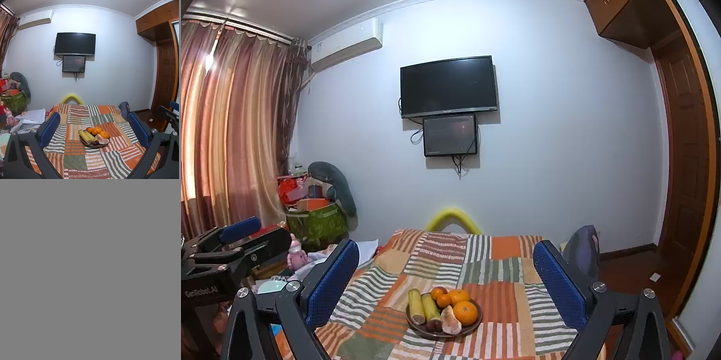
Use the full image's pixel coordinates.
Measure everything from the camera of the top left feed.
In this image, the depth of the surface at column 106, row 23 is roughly 1.37 m.
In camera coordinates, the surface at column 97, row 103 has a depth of 1.70 m.
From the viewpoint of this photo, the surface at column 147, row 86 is 1.84 m away.
